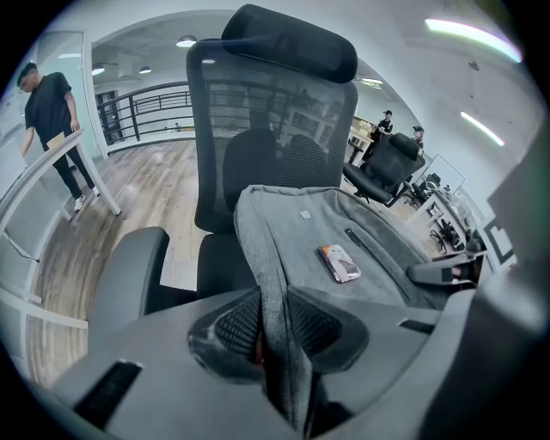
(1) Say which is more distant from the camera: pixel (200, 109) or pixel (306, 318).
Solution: pixel (200, 109)
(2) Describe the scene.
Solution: A grey fabric item with a small packet on top lies on a black office chair with a mesh back and headrest. Behind it is a bright office with a wood-look floor, pale walls and a dark railing. A person in dark clothes stands at the left, and other people and another black chair are visible in the background at the right.
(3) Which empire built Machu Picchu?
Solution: The Inca Empire
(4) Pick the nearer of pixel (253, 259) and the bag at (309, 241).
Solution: pixel (253, 259)
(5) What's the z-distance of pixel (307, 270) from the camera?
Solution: ~155 millimeters
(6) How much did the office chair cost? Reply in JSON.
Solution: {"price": null, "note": "The cost can't be told from a photo."}
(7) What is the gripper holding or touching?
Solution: The gripper's jaws appear to be on the edge of the grey fabric item.
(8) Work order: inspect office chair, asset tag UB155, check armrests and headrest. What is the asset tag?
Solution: The asset tag is UB155.
